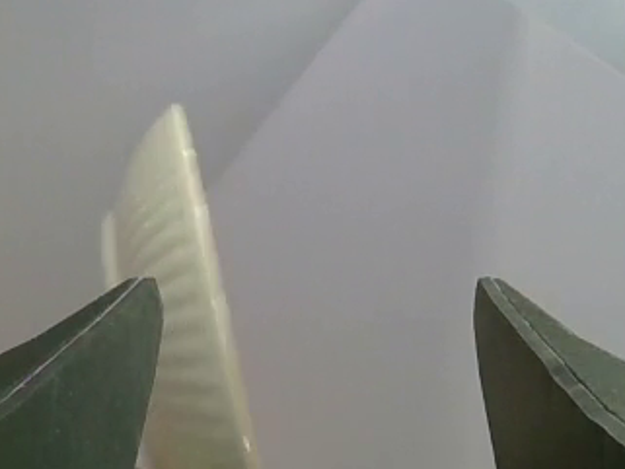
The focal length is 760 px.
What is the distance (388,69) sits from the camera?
95.1cm

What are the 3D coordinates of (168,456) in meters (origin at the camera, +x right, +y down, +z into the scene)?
(-0.053, 0.082, 0.288)

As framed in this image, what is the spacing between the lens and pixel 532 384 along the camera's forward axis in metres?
0.107

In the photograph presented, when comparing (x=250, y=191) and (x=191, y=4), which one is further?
(x=250, y=191)

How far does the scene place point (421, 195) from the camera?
35.49 inches

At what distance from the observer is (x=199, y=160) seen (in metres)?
0.974

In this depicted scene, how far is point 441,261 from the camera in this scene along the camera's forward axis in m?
0.877

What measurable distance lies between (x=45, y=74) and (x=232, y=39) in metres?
0.225

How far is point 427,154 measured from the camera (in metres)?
0.908

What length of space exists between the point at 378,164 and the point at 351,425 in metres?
0.311

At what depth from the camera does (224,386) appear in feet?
0.812

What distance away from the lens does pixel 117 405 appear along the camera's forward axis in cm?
12.7

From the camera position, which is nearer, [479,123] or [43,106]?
[43,106]

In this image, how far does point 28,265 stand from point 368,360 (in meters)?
0.408

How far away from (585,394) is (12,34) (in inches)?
27.47

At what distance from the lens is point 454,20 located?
3.030 ft

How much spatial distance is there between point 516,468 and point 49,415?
0.069 metres

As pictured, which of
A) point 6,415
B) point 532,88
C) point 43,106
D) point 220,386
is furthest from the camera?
point 532,88

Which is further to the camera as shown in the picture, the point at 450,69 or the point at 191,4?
the point at 450,69

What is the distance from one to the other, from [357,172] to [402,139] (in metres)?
0.069

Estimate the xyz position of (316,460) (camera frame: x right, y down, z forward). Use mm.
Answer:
(6, 261, 895)

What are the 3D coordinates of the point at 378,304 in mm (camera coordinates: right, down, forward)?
(79, 82, 899)

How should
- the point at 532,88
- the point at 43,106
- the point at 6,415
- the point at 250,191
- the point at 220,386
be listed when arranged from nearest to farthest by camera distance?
the point at 6,415
the point at 220,386
the point at 43,106
the point at 532,88
the point at 250,191
